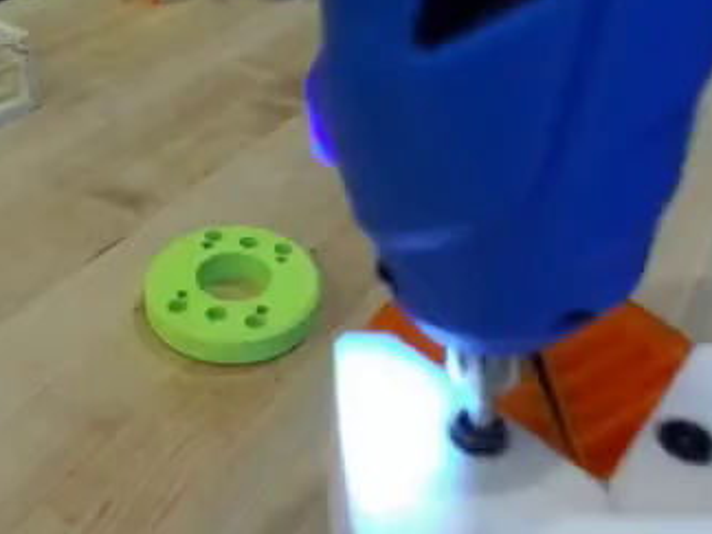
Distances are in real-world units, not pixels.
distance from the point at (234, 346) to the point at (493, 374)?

Roughly 26.2 centimetres.

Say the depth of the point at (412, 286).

Roughly 9.9 centimetres.

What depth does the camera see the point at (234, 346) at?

Roughly 36.7 centimetres.

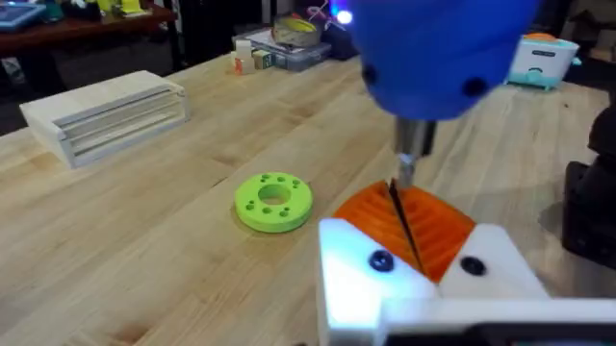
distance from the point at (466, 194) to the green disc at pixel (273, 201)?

Roughly 24.7 centimetres.

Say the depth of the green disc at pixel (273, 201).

Roughly 41.4 centimetres.

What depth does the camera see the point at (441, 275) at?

Roughly 12.2 centimetres.

